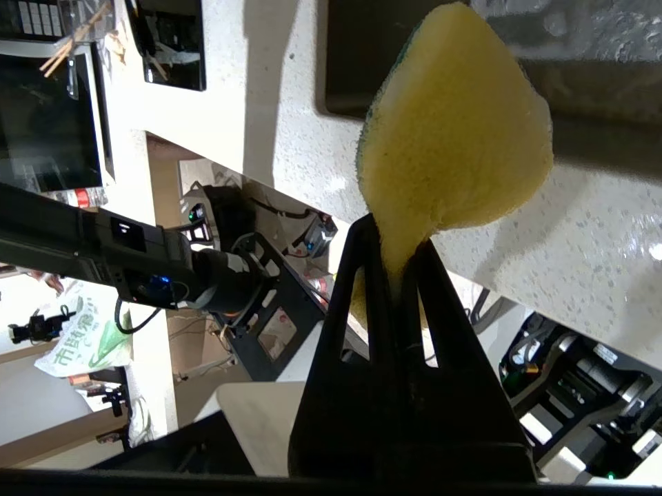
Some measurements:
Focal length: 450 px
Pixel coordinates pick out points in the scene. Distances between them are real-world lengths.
distance from point (346, 80) to point (249, 357)?
15.5 inches
From the camera's point of view, which is nearer: point (249, 357) or point (346, 80)?
Point (346, 80)
Please determine how far apart point (56, 442) and point (633, 64) are.
154.2 inches
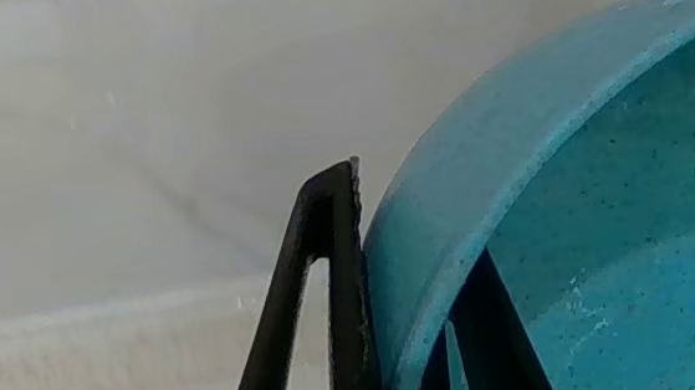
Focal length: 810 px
distance from point (148, 127) to point (354, 68)?
3.7 inches
Please determine how far apart point (82, 168) and point (36, 285) are.
2.8 inches
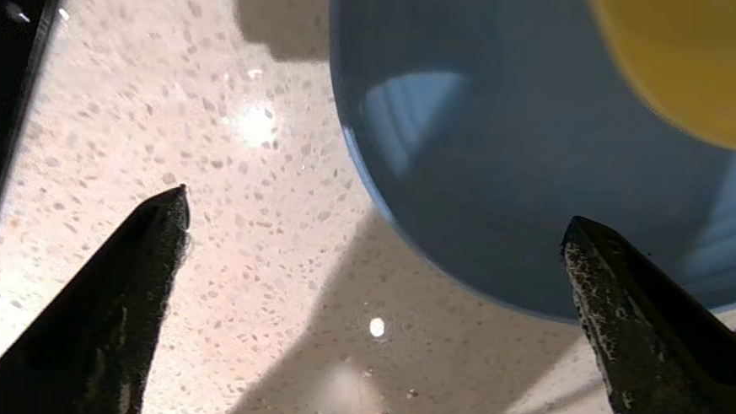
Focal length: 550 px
distance from point (180, 2) to point (651, 82)?
5.6 inches
Please determine how far apart point (69, 239) and the plate at (502, 143) are.
6.9 inches
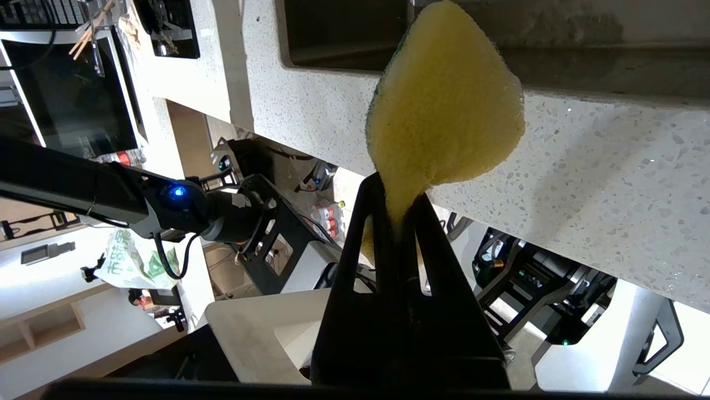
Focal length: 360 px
distance from point (162, 361) to point (214, 48)?
19.7 inches
Please determine how far apart point (203, 223) and point (639, 161) are.
20.5 inches
